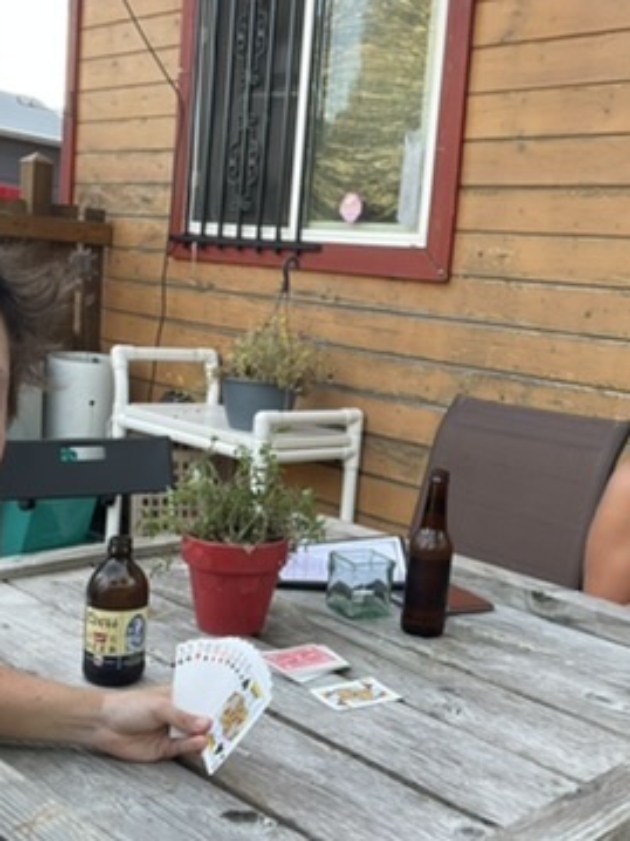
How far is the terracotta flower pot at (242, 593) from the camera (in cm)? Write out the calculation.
Opposite edges: (181, 555), (289, 555)
Actual size ≈ 14.7 cm
Size in pixels = 289 - 181 = 108 px
Focal length ≈ 960 px
Distance from the camera = focal length · actual size / size in pixels = 960 · 14.7 / 108 = 130.7 cm
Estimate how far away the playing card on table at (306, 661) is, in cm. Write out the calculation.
Opposite edges: (270, 670), (344, 658)
Actual size ≈ 9.9 cm
Size in pixels = √((344 - 270)² + (670 - 658)²) = 75 px
Distance from the camera = focal length · actual size / size in pixels = 960 · 9.9 / 75 = 126.7 cm
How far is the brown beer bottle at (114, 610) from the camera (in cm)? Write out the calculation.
Opposite edges: (120, 533), (112, 687)
Actual size ≈ 18.3 cm
Size in pixels = √((120 - 112)² + (687 - 533)²) = 154 px
Distance from the camera = focal length · actual size / size in pixels = 960 · 18.3 / 154 = 114.1 cm
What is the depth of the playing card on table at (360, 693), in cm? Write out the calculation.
Opposite edges: (316, 699), (394, 689)
Actual size ≈ 9.7 cm
Size in pixels = √((394 - 316)² + (699 - 689)²) = 79 px
Distance from the camera = focal length · actual size / size in pixels = 960 · 9.7 / 79 = 117.9 cm
